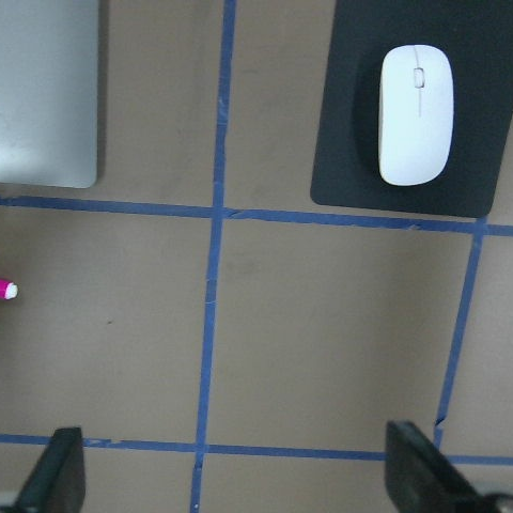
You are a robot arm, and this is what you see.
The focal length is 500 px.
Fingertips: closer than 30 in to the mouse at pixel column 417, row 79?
yes
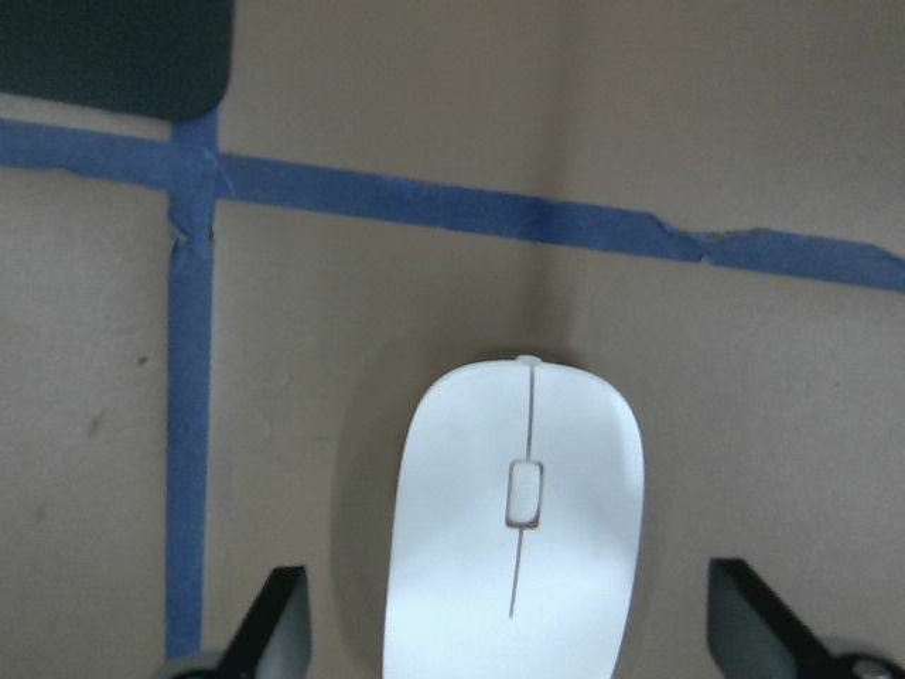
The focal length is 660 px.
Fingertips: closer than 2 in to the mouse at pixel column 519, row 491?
yes
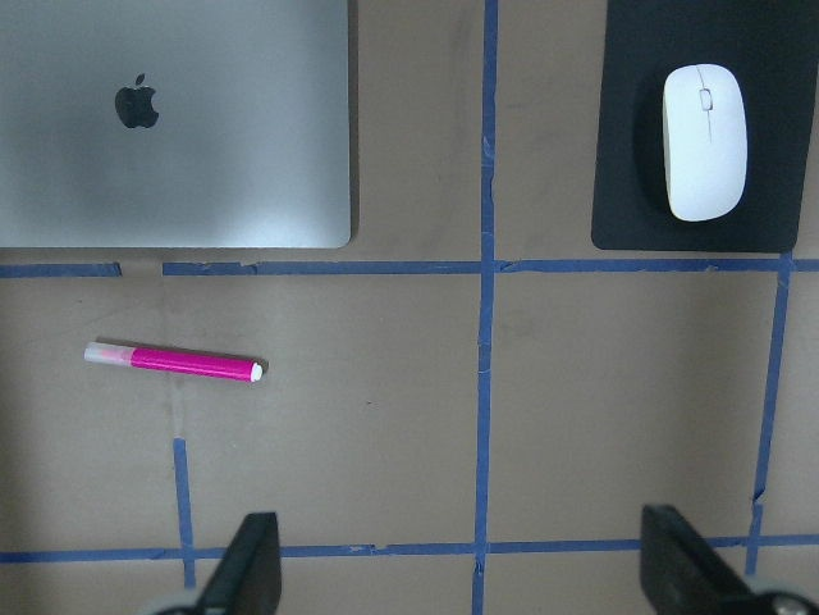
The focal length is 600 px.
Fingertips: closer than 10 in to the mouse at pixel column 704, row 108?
no
